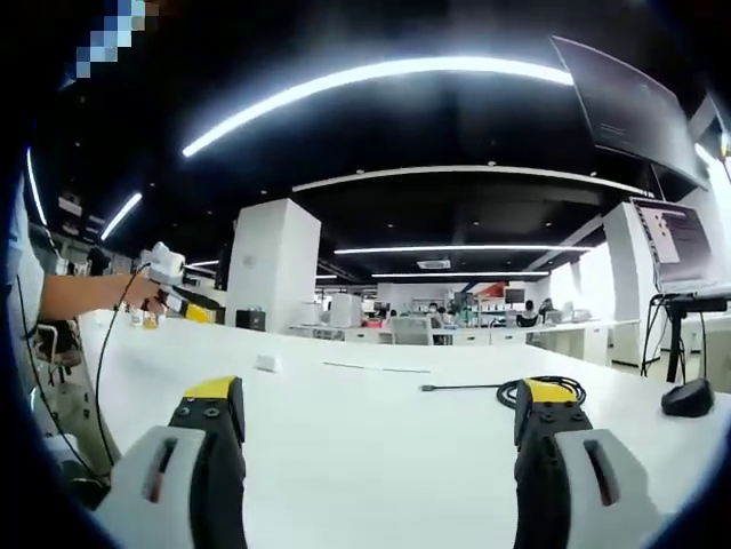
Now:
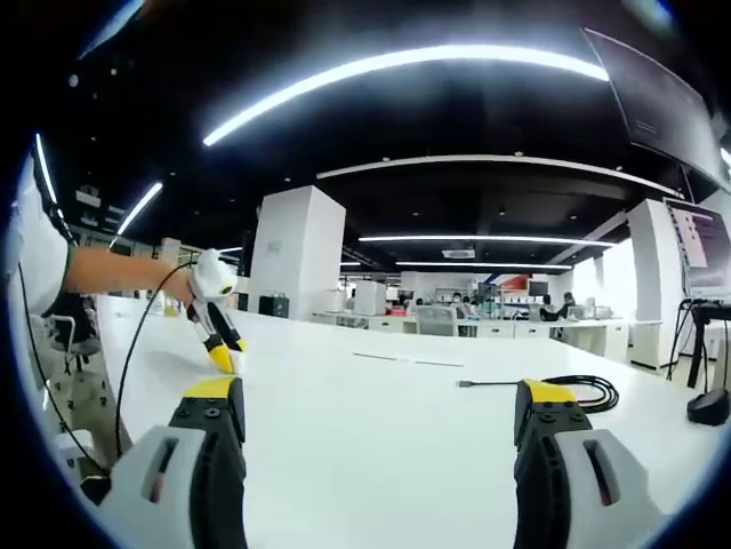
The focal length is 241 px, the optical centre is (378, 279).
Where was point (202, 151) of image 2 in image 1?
[182, 162]
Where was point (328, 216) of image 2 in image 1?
[303, 229]
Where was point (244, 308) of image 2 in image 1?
[222, 321]
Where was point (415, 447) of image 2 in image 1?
[373, 444]
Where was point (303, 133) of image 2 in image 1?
[279, 145]
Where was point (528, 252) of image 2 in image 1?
[504, 260]
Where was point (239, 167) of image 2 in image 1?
[216, 179]
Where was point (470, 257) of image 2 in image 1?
[445, 268]
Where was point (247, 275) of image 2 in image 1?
[224, 288]
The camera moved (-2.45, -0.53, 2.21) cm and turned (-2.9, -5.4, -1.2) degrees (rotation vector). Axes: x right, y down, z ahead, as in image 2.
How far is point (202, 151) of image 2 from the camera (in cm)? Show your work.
Same point in image 1: (182, 162)
Lens distortion: too large to triangulate
Estimated depth ≈ 236.2 cm
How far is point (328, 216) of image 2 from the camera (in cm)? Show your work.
Same point in image 1: (303, 229)
Lens distortion: small
Without the rotation = (303, 229) rotated by (2.9, 5.4, 1.2) degrees = (328, 216)
Disparity in x = 328 - 328 = 0 px, too small to triangulate
Estimated depth ≈ 368.2 cm
